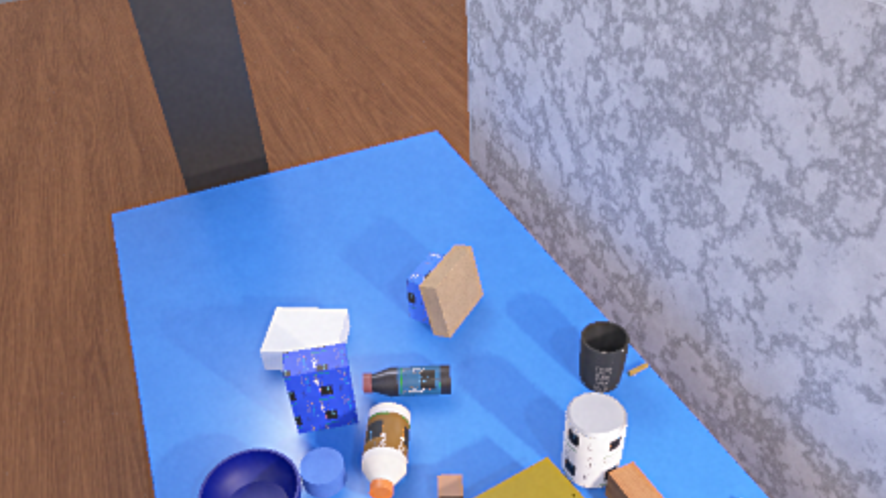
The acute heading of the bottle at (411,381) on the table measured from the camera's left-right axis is 2°.
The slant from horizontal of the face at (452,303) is 78°.
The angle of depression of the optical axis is 37°.
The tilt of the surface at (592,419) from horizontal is 1°.
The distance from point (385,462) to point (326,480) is 82 mm.
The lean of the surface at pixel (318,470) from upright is 90°.
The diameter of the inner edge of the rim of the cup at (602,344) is 60 mm.
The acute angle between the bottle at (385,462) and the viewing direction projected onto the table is 4°.
